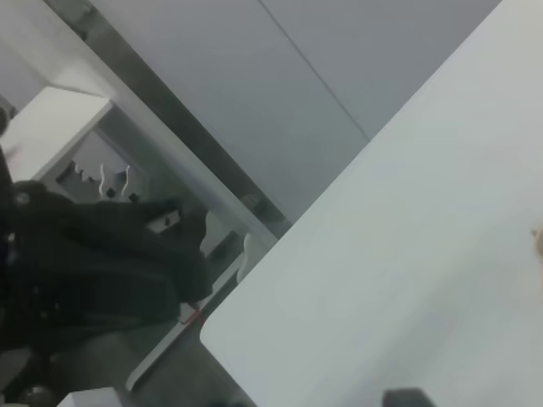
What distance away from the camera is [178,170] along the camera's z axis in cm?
243.9

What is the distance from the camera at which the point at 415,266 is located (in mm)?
720

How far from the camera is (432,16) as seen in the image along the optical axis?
135.8 cm

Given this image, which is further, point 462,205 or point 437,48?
point 437,48

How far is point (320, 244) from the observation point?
0.869 meters

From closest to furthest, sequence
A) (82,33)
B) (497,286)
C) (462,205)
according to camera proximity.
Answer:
(497,286)
(462,205)
(82,33)

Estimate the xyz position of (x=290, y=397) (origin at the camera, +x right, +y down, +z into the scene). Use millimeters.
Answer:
(17, 173, 696)

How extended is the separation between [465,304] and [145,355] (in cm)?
224.1

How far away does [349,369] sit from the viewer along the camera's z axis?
671 mm

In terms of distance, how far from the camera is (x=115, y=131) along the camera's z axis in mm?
2493

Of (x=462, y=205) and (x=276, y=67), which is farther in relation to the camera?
(x=276, y=67)

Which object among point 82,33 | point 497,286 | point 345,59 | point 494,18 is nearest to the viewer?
point 497,286

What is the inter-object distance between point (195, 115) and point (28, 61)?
2.019ft

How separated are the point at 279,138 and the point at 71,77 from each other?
742 millimetres

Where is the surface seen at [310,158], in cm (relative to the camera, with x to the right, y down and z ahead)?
(10.2, -11.9, 207.8)

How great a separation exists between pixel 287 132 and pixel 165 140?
0.479 m

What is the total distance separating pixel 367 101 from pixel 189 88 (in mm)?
621

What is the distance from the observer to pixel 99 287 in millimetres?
371

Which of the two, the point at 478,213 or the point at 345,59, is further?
the point at 345,59

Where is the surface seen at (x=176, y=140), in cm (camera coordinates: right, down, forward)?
(-28.4, -19.0, 237.8)

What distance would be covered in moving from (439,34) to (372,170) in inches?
21.86

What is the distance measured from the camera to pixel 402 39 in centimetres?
148.2

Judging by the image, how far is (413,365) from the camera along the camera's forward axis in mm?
622
